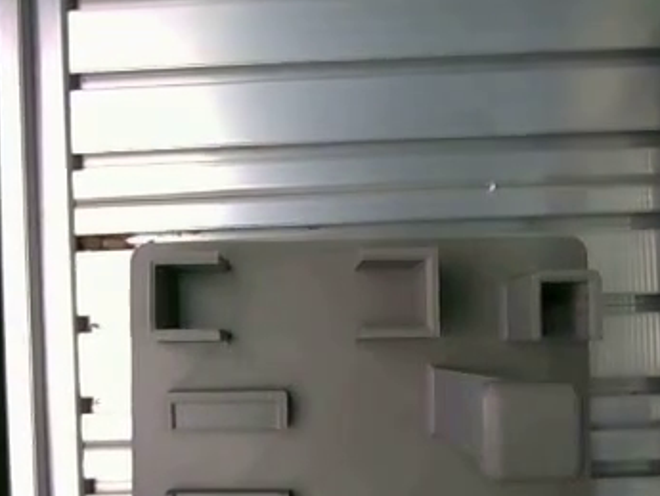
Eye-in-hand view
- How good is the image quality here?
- The image is somewhat blurry and low in detail, with bright glare on the metal at the left.
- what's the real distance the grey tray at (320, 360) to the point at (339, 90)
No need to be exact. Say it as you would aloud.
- thirteen centimetres
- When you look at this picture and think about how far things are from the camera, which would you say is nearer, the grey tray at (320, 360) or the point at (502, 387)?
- the point at (502, 387)
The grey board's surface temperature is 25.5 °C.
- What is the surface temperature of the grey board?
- The grey board's surface temperature is 25.5 °C.
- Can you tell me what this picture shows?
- A grey board with several raised holders and block-like shapes on it lies on a shiny, grooved metal surface.
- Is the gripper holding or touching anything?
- No gripper is visible in view
